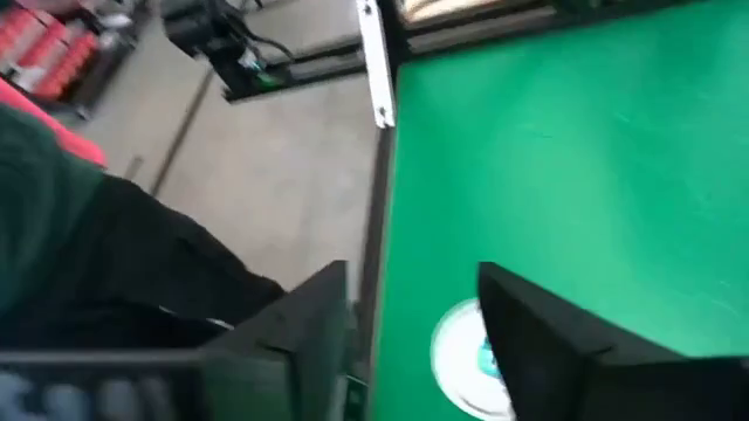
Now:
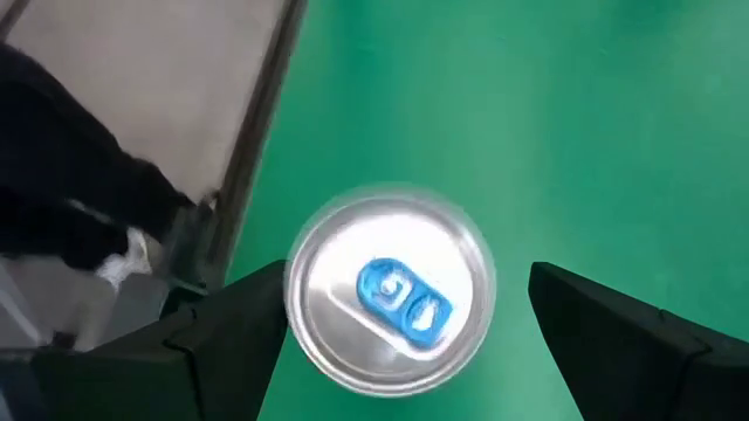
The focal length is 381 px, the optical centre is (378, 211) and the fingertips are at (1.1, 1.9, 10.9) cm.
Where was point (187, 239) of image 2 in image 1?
[347, 344]
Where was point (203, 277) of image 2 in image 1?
[358, 372]
